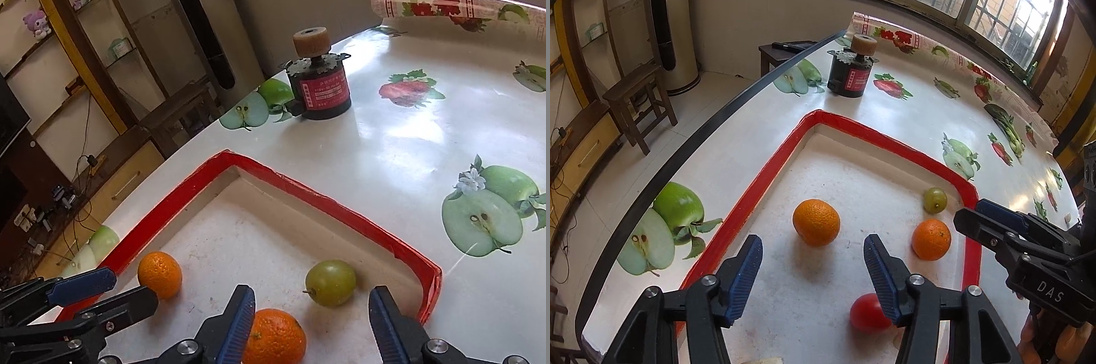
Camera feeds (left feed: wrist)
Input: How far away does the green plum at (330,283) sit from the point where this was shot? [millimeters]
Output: It's about 146 mm away.
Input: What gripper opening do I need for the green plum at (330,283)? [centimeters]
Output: Something like 2.7 cm.
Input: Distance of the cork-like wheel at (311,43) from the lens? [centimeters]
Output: Depth: 22.4 cm.
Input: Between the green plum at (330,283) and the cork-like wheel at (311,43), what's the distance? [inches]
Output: 8.2 in
